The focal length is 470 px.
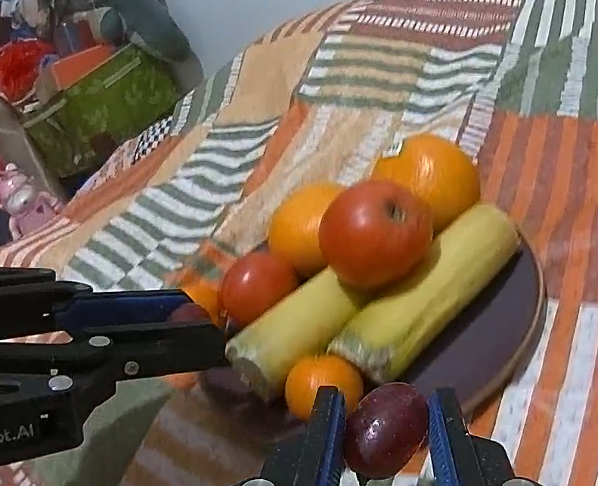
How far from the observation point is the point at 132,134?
1506 millimetres

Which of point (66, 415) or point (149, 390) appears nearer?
point (66, 415)

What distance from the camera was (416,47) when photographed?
1.458 ft

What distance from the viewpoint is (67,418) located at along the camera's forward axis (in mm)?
101

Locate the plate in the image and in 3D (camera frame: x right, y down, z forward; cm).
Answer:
(509, 334), at (9.4, 4.0, 19.1)

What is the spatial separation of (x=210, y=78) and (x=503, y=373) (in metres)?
0.53

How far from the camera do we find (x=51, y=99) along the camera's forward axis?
4.439 feet

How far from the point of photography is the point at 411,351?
0.655 ft

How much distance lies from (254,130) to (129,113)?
1184 mm

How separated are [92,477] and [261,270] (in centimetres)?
16.0

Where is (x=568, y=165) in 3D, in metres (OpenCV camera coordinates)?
(0.185, -0.059, 0.284)

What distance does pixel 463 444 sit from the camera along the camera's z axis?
0.274 feet

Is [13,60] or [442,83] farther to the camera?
[13,60]

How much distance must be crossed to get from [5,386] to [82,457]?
0.598ft

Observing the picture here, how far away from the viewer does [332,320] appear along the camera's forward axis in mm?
221

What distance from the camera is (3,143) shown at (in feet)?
4.90

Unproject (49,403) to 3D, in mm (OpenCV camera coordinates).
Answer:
(-64, 37, 100)

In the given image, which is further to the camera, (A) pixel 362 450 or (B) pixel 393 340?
(B) pixel 393 340
